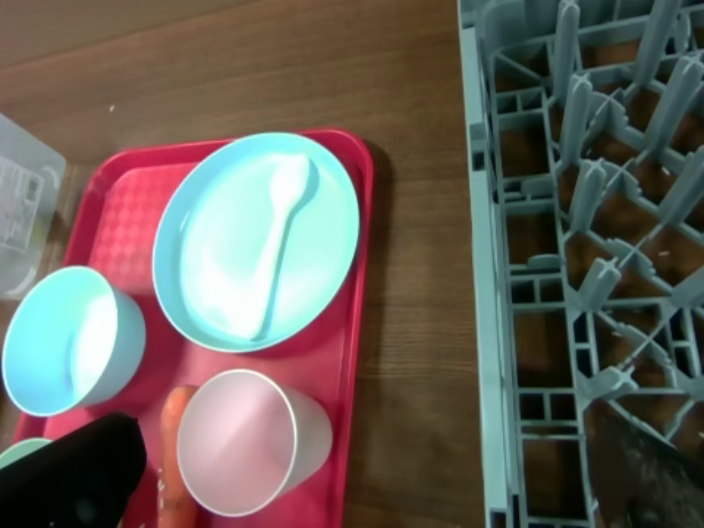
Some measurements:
For the fingers to line up with the pink cup, the hand should shift 7.5 cm left.
The light blue plate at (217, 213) lies roughly 35.1 cm from the fingertips.
Judging by eye, the white spoon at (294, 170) is 39.5 cm from the camera.
